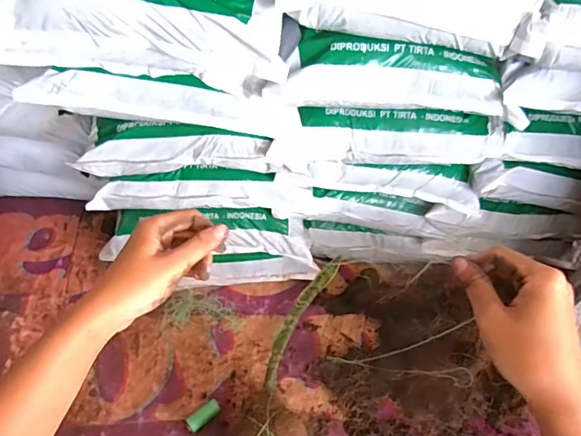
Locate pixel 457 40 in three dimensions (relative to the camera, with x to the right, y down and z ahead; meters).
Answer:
(0.203, -0.216, 0.565)

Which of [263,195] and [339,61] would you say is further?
[263,195]

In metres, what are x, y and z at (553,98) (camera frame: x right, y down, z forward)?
(0.351, -0.160, 0.621)

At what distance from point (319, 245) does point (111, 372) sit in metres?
0.410

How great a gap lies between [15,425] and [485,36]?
59.7 centimetres

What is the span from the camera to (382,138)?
2.152ft

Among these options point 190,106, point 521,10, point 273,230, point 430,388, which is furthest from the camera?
point 273,230

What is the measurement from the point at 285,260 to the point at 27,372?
0.557m

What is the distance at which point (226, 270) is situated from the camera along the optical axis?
827mm

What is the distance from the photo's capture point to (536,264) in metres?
0.313

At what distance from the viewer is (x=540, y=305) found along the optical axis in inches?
11.77

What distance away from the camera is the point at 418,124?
2.139 feet

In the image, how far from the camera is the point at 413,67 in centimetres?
58.1

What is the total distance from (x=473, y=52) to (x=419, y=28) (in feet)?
0.299

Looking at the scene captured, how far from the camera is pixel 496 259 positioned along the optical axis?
33.7 cm

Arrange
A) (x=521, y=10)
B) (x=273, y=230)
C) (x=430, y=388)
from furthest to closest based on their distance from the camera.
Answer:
(x=273, y=230)
(x=430, y=388)
(x=521, y=10)

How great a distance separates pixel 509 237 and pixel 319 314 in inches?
14.00

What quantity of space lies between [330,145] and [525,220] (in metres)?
0.395

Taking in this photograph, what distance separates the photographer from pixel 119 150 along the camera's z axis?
0.668 metres

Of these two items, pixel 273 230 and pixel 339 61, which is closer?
pixel 339 61

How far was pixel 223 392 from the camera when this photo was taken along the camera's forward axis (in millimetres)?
741

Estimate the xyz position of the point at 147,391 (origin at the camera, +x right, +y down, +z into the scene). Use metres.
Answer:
(-0.227, 0.276, 0.739)
